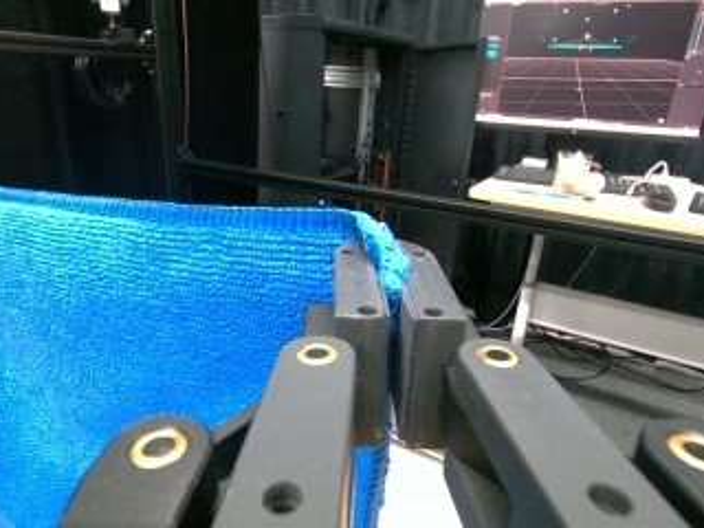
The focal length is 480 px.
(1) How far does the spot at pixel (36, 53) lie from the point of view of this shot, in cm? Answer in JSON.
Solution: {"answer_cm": 107.7}
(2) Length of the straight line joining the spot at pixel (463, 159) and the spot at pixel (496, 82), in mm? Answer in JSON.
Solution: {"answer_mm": 234}
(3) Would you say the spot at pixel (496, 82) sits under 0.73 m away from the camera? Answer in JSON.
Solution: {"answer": false}
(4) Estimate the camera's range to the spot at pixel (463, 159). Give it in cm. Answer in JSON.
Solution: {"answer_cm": 144.9}
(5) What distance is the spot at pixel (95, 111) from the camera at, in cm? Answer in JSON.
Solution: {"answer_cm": 128.8}
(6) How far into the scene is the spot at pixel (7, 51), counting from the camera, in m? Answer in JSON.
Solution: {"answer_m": 1.030}
